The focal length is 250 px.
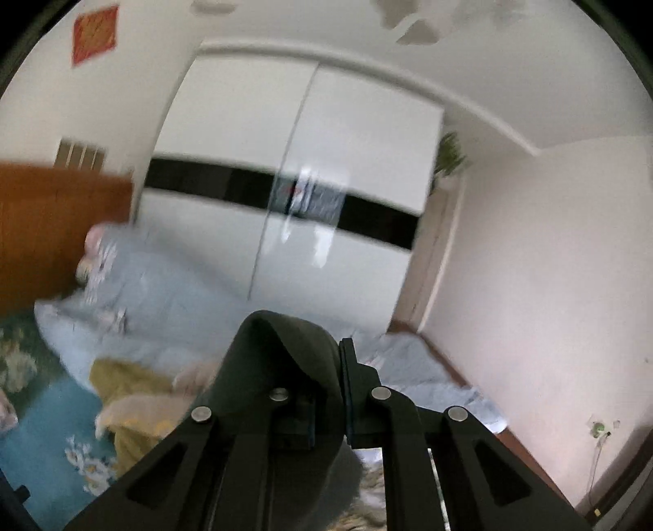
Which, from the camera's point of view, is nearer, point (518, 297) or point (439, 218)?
point (518, 297)

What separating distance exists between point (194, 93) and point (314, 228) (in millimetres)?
1446

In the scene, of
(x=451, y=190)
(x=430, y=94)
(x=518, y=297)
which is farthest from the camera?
(x=451, y=190)

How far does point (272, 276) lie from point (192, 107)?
1448 mm

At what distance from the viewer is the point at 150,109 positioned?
3.803 feet

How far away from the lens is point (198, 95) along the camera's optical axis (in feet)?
4.32

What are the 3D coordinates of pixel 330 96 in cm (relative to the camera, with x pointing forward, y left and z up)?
(141.1, -3.6, 128.4)

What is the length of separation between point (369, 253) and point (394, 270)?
22.9cm

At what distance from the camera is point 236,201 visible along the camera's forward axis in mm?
1561

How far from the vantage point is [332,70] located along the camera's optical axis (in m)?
1.35

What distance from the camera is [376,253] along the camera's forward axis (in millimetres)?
1721

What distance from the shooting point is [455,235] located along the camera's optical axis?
276.0cm

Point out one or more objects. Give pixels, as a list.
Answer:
- dark grey-green garment (282, 355)
- black band (294, 196)

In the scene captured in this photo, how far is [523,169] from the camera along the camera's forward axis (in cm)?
172.4

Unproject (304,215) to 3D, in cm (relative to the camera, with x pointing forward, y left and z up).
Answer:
(162.2, 14.2, 42.8)

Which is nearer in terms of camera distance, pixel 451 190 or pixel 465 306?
pixel 465 306

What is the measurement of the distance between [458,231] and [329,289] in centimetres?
198.6

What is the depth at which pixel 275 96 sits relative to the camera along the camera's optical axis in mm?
1383
